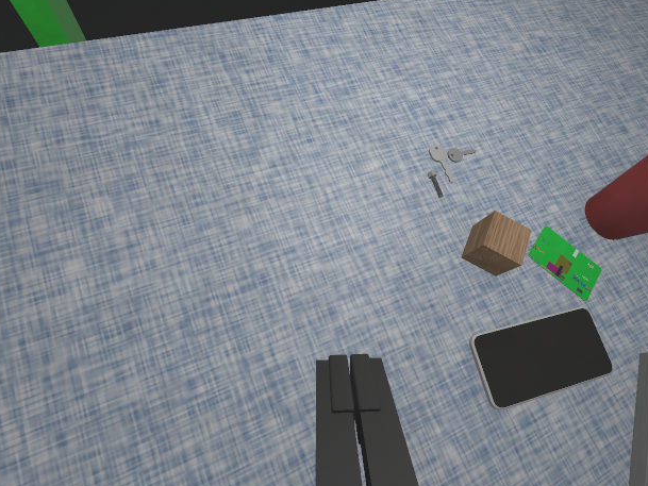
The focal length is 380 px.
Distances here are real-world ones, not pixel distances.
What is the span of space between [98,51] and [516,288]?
0.550 metres

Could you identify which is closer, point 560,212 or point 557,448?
point 557,448

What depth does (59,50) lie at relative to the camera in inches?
16.84

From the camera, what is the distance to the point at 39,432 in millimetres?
309

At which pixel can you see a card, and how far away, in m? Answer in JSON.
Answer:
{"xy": [565, 263], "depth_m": 0.451}

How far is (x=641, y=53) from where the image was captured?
0.616 metres

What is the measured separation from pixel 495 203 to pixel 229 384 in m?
0.367

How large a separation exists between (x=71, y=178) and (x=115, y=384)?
208 mm

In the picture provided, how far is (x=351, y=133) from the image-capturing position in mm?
460

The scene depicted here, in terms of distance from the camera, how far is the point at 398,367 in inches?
14.79

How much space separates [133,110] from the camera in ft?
1.376

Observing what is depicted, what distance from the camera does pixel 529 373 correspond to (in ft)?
1.275

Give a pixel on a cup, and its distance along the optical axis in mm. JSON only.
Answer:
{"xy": [634, 199], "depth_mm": 411}

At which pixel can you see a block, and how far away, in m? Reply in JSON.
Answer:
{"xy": [497, 244], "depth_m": 0.391}

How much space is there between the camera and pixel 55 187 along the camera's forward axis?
1.235ft

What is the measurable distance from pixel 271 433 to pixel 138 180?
0.282m

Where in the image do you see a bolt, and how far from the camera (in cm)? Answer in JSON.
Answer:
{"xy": [435, 183], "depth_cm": 45.0}

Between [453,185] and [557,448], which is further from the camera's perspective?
[453,185]

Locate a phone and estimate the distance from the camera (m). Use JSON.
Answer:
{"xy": [538, 357], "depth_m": 0.396}

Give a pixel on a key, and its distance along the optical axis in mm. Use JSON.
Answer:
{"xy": [441, 157], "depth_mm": 468}

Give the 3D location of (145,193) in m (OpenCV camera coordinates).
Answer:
(-0.183, -0.051, 0.390)

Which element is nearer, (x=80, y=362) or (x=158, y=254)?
(x=80, y=362)

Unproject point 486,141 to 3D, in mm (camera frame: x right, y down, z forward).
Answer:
(215, -133, 494)
